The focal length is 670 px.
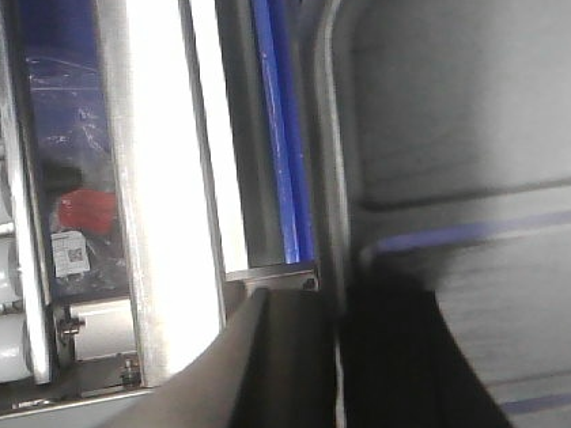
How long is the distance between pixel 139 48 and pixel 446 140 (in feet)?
0.630

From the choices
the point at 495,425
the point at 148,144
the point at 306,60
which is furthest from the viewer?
the point at 148,144

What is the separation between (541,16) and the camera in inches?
4.32

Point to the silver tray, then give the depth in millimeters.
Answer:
(560,169), 117 millimeters

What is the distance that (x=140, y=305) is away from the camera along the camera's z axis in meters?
0.279

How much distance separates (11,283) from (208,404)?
0.856 feet

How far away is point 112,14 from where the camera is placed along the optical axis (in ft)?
0.903

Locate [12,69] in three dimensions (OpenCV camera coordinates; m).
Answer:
(-0.125, -0.066, 0.317)

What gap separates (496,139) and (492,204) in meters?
0.012

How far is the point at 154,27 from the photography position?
0.276m

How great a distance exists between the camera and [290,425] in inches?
3.31

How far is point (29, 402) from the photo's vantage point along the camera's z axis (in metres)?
0.300

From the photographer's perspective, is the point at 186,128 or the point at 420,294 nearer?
the point at 420,294

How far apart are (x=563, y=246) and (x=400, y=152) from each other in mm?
37

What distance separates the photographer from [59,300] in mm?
321

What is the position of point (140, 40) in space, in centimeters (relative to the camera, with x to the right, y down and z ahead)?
(-5.8, -7.1, 27.5)

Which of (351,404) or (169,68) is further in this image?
(169,68)

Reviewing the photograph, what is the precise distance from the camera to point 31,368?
12.26 inches
